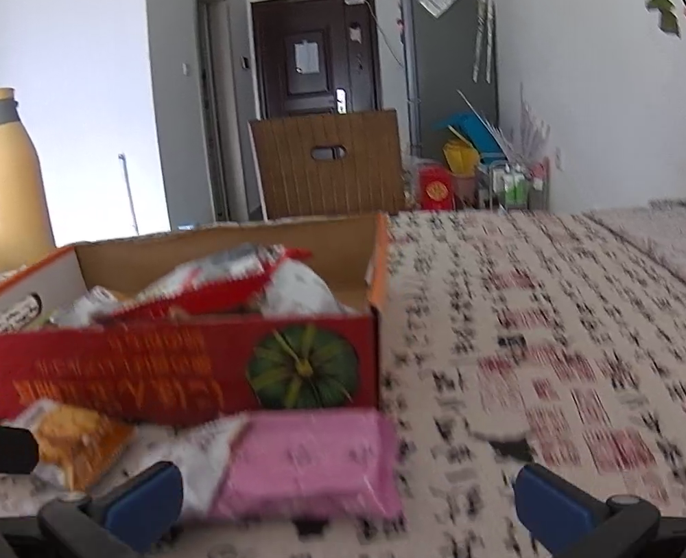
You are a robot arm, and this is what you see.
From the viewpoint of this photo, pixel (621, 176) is 131 centimeters away.
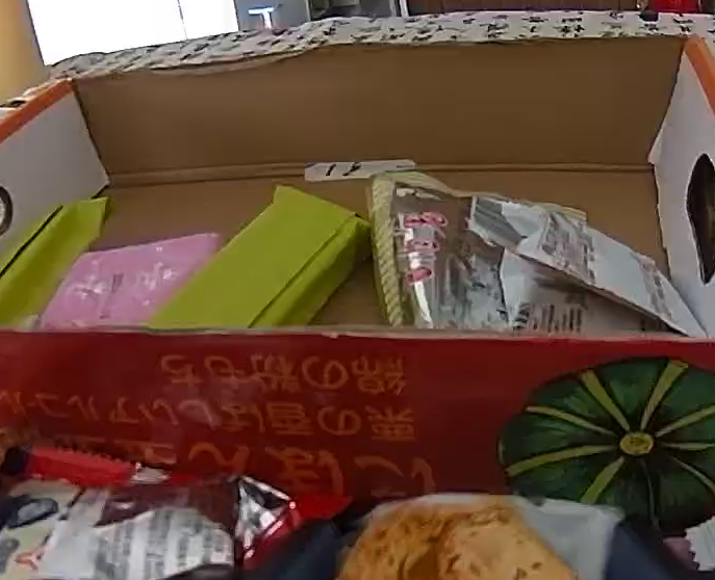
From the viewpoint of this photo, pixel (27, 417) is 21 centimeters away.
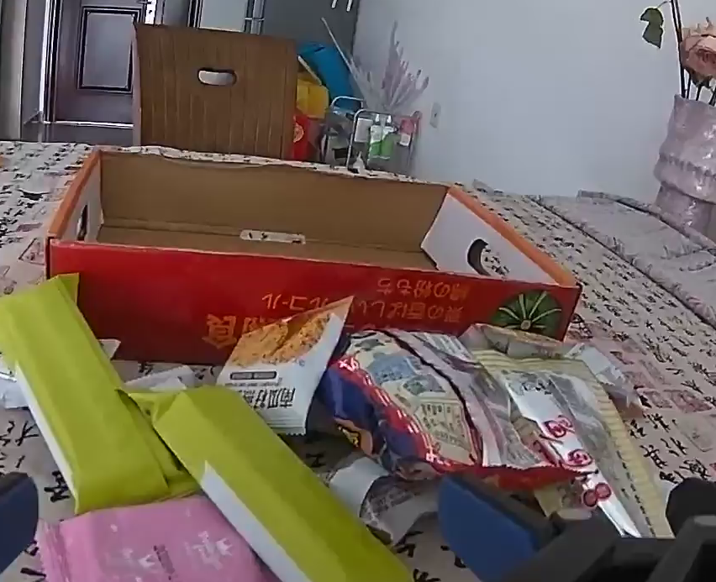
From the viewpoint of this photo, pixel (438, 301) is 37 centimeters away.
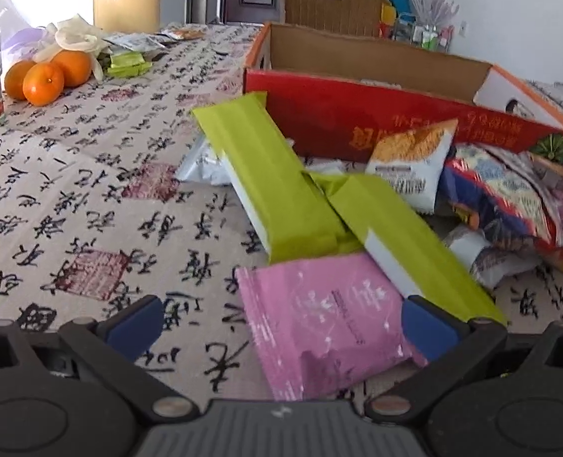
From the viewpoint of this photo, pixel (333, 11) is 114 centimeters away.
